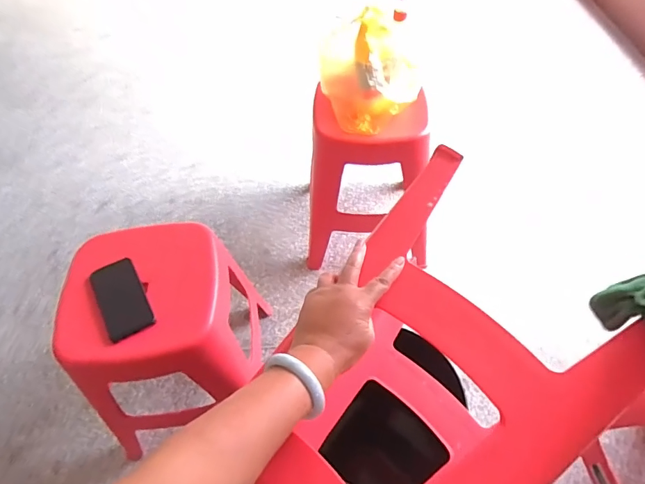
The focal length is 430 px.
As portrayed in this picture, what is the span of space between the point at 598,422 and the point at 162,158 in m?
1.472

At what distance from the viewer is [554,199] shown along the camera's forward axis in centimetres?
177.6

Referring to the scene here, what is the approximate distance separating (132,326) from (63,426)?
57.4 centimetres

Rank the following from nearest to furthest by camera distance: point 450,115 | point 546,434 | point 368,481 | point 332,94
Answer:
point 546,434
point 332,94
point 368,481
point 450,115

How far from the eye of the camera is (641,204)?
5.270ft

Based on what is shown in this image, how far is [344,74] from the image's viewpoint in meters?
0.951

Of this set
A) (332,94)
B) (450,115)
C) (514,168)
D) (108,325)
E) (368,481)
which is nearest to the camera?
(108,325)

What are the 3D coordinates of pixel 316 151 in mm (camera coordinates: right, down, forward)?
(-14, -221, 1060)

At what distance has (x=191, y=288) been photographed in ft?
2.523

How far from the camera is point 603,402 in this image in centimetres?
44.8

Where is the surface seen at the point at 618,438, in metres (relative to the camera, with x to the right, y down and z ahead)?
(0.686, 0.456, 1.008)

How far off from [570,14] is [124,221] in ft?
7.568

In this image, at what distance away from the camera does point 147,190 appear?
1.526m

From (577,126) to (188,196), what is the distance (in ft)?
5.508

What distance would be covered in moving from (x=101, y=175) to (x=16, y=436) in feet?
2.809

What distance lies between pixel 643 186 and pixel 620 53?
0.737 m

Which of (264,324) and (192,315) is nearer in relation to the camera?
(192,315)

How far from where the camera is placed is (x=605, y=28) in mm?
2066

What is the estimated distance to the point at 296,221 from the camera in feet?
4.613

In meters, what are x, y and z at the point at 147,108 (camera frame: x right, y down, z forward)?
(-0.659, -0.502, 1.639)

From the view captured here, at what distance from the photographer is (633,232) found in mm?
1564

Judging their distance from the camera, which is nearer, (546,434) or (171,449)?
(171,449)

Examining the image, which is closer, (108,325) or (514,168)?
(108,325)
